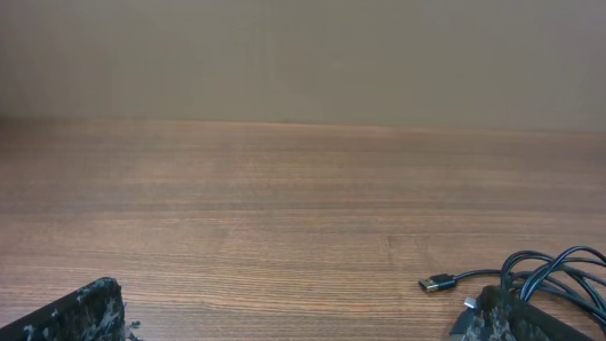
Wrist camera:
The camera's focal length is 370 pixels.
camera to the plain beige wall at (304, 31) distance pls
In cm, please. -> Depth: 55.8 cm.
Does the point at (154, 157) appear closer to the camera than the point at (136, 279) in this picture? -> No.
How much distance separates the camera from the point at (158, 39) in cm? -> 57.4 cm or so.
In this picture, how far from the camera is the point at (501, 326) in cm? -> The point at (501, 326) sits about 8.4 cm away.
